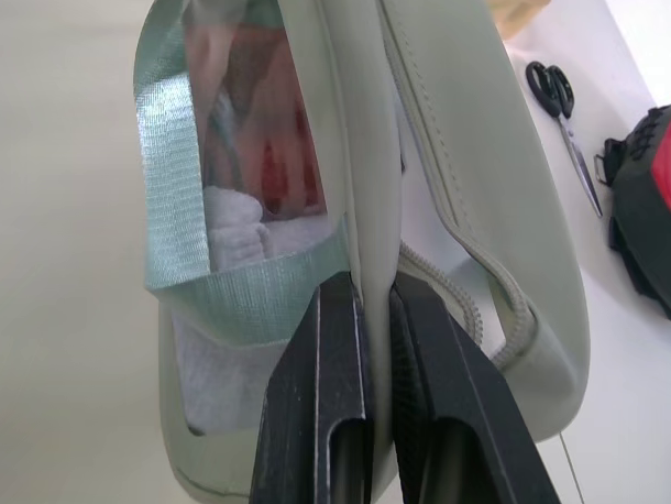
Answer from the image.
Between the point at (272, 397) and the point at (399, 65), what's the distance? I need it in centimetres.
9 cm

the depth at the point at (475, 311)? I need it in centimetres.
10 cm

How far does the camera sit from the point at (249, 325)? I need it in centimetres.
12 cm

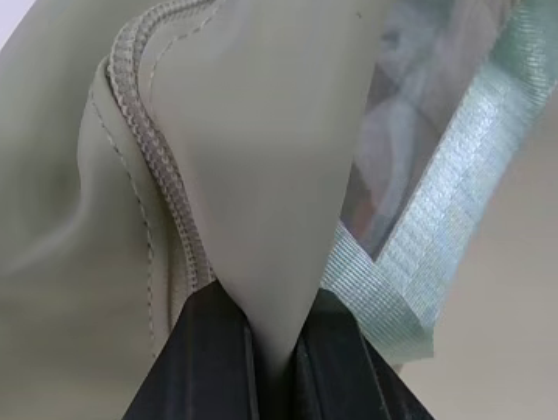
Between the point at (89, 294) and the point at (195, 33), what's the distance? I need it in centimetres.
4 cm

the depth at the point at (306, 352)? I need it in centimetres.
7 cm

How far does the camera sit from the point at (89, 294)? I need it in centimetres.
10 cm

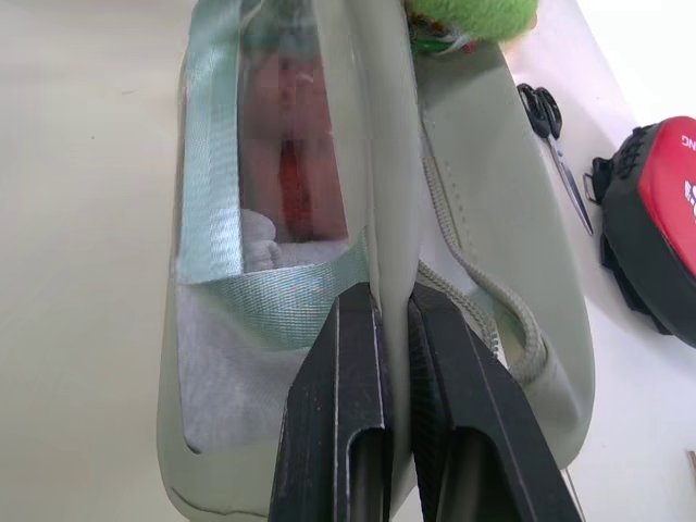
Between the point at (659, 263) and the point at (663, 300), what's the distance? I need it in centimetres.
3 cm

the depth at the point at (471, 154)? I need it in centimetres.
14 cm

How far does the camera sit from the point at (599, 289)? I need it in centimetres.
39 cm

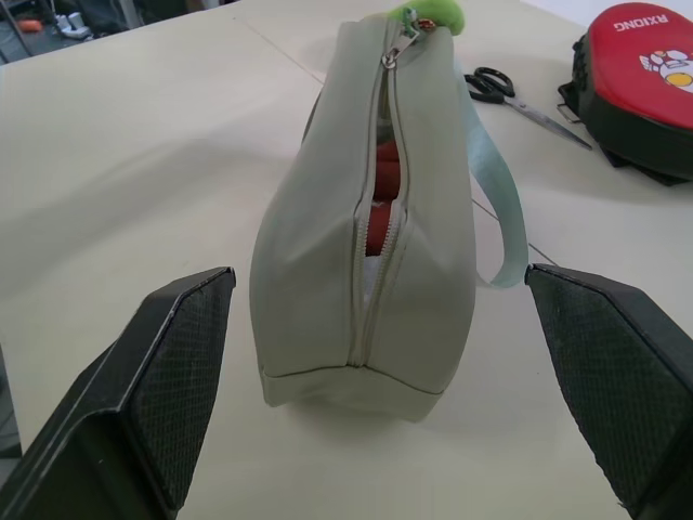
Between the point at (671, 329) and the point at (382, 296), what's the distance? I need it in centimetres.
10 cm

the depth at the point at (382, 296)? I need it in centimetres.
15 cm

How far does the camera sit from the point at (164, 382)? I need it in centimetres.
6 cm

